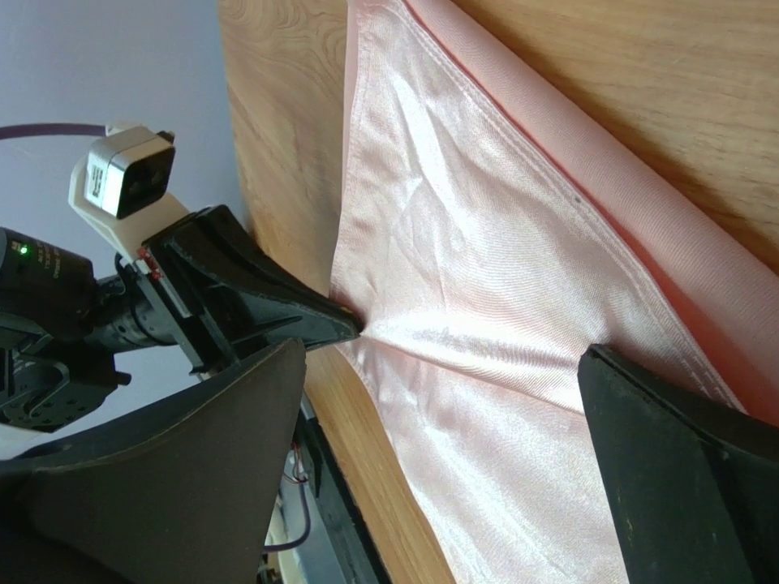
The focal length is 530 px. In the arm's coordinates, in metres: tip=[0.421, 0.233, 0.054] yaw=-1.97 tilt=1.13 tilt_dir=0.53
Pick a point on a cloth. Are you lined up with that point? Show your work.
Cloth: pixel (527, 252)
Going straight down, the gripper lands at: (545, 325)
Error right in the image ~ -0.009 m
Error up in the image ~ 0.022 m
Image right, in the arm's axes = (cos(yaw), sin(yaw)) = (cos(-1.97), sin(-1.97)) = (-0.389, -0.921)
Image up, in the arm's axes = (-sin(yaw), cos(yaw)) = (0.921, -0.389)
Move = error right * image right + error up * image up = -0.009 * (-0.389, -0.921) + 0.022 * (0.921, -0.389) = (0.024, 0.000) m
Target = tip + move = (0.421, 0.233) + (0.024, 0.000) = (0.445, 0.233) m
Distance to move = sqrt(0.024**2 + 0.000**2) = 0.024 m
Lined up (within 0.02 m)? 0.024 >= 0.02, so no
